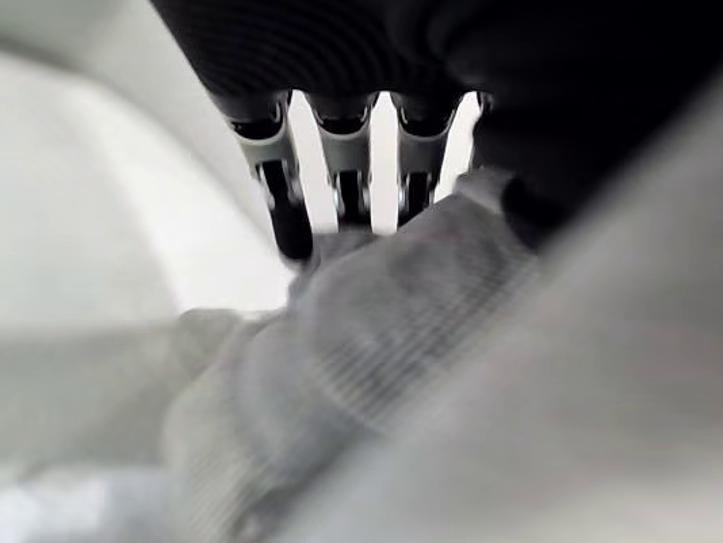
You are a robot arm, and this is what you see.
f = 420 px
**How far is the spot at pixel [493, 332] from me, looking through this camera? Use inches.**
It's about 3.3 inches away.

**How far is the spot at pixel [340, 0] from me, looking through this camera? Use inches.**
It's about 2.6 inches away.

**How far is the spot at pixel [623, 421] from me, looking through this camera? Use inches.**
It's about 2.5 inches away.

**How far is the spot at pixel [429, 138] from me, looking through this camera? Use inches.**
It's about 5.6 inches away.

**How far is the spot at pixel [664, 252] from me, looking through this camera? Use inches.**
It's about 2.5 inches away.

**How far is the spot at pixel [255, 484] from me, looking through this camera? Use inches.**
It's about 4.1 inches away.

